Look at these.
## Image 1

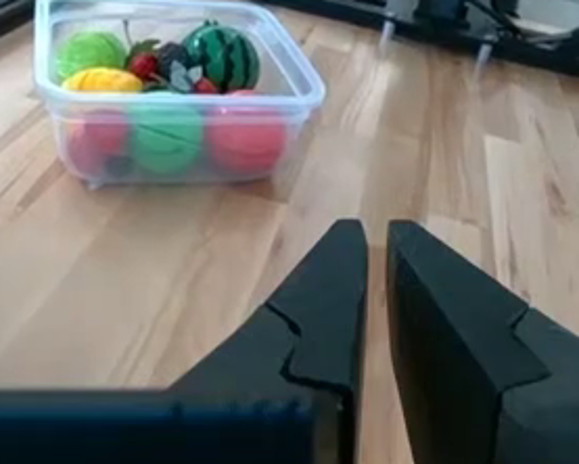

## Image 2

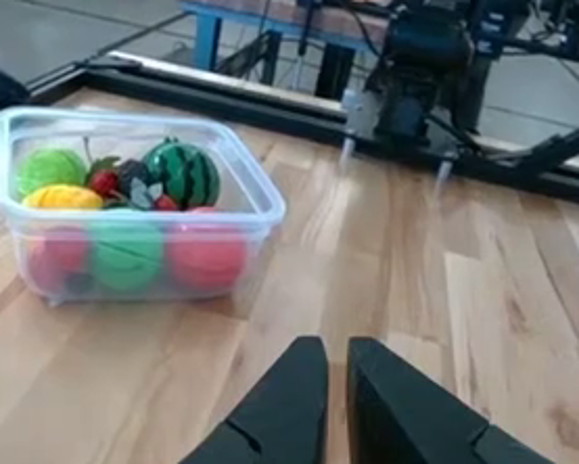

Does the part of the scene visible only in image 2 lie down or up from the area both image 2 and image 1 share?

up

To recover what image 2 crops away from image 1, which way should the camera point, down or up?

down

